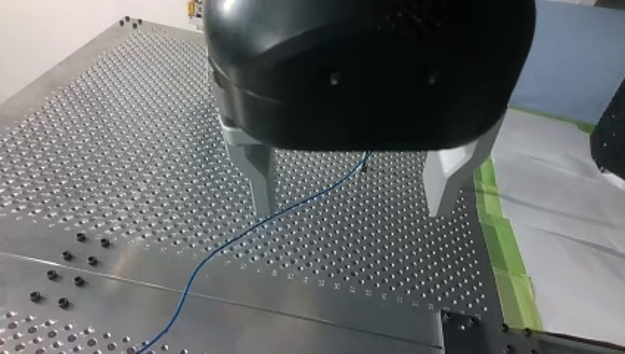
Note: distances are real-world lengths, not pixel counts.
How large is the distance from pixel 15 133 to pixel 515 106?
1.05 metres

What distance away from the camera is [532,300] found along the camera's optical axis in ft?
1.97

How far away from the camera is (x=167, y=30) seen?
104.5 cm

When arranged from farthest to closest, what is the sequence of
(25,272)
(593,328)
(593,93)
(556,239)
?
(593,93), (556,239), (593,328), (25,272)

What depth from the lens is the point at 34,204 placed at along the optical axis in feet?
1.88

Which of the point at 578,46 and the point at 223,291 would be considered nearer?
the point at 223,291

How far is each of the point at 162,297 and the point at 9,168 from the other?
1.013 feet

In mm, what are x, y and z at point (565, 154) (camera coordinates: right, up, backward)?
(519, 77, -942)

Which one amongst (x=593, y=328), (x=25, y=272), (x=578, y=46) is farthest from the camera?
(x=578, y=46)

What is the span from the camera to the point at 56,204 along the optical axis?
0.58 metres

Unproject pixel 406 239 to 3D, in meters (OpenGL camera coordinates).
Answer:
(0.127, -0.070, -0.643)

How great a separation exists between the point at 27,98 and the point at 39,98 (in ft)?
0.06

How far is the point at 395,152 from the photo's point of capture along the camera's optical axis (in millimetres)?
815

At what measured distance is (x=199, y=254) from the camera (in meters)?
0.56

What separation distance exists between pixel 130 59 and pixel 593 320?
0.91m

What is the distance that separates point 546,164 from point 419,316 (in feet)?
1.71

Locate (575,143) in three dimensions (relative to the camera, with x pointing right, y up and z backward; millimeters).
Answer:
(567, 104, -988)

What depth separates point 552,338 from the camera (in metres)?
0.56

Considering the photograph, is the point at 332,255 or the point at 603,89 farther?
the point at 603,89

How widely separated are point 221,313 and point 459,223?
389 mm

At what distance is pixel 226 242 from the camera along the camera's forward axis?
0.58 meters

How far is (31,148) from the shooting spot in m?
0.65

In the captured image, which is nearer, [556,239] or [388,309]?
[388,309]
